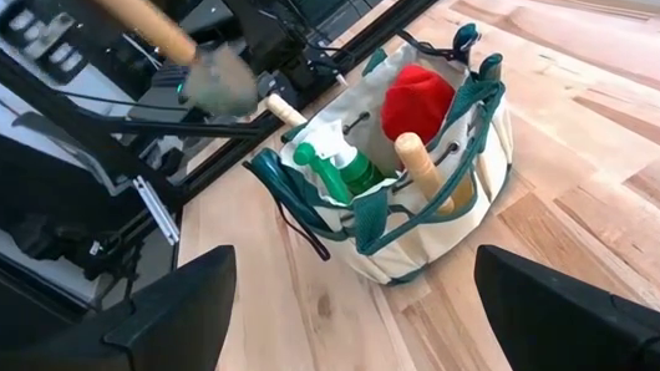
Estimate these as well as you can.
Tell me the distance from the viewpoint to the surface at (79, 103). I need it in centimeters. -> about 71.4cm
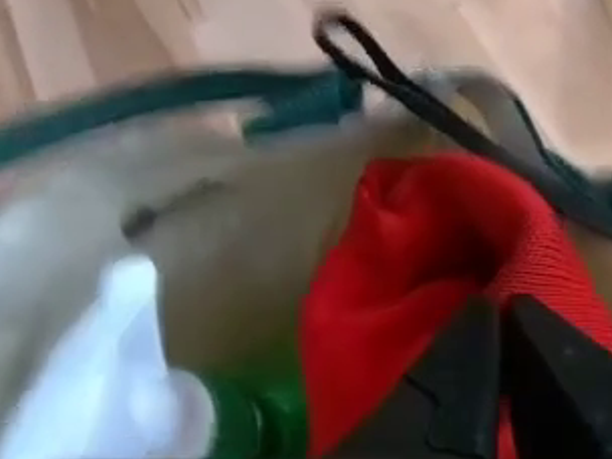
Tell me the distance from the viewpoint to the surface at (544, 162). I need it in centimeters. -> about 14.3cm
